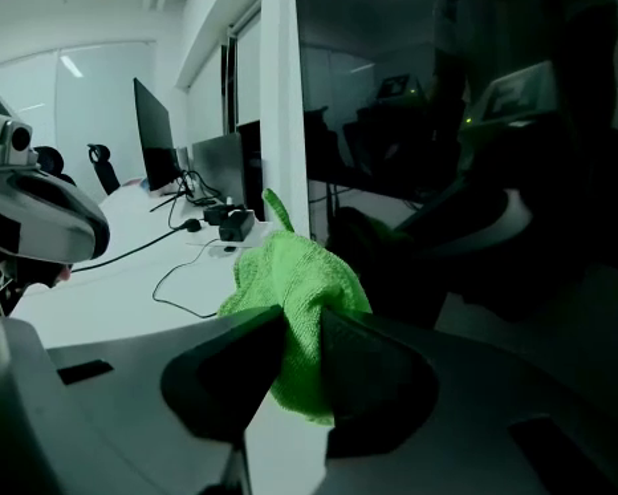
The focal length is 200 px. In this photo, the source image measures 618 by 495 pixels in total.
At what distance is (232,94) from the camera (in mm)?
961

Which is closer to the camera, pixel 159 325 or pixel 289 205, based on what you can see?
pixel 159 325

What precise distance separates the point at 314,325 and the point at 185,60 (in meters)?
2.038

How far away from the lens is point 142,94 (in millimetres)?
408

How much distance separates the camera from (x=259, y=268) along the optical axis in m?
0.130

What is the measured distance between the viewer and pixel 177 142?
1.831 metres

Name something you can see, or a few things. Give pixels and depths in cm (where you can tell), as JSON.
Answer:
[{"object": "dark screen", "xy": [476, 73]}, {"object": "green cloth", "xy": [299, 308], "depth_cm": 10.6}]

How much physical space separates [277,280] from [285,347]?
0.037 meters

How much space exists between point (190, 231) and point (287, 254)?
1.395ft

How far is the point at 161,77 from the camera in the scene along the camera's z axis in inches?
54.80

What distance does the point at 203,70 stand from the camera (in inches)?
44.44

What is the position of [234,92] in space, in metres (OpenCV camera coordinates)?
(-0.465, -0.934, 0.952)

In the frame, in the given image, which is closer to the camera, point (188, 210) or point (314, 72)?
point (314, 72)

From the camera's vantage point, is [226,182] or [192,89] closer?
[226,182]

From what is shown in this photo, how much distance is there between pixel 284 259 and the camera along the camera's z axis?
4.77 inches

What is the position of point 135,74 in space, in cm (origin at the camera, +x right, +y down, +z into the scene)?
(-190.5, -176.7, 122.8)

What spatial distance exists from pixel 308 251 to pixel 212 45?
1.698m

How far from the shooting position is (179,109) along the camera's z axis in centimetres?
167.0
